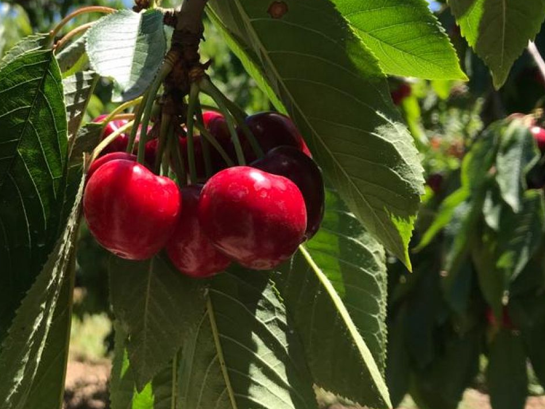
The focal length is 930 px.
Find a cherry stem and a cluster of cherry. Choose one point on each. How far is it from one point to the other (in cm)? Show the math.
Cherry stem: at (189, 129), depth ≈ 23.9 cm
Cluster of cherry: at (209, 207), depth ≈ 22.7 cm
Difference in the image plane ≈ 2.0 cm
Depth difference = 23.9 − 22.7 = 1.2 cm
Total distance = √(difference in the image plane² + depth difference²) = √(2.0² + 1.2²) = 2.3 cm
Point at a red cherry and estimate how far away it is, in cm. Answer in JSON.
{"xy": [253, 216], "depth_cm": 21.5}
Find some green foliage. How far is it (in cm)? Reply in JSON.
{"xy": [325, 89], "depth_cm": 22.9}
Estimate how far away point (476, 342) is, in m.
0.813
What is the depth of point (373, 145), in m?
0.224
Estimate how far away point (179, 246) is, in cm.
23.7
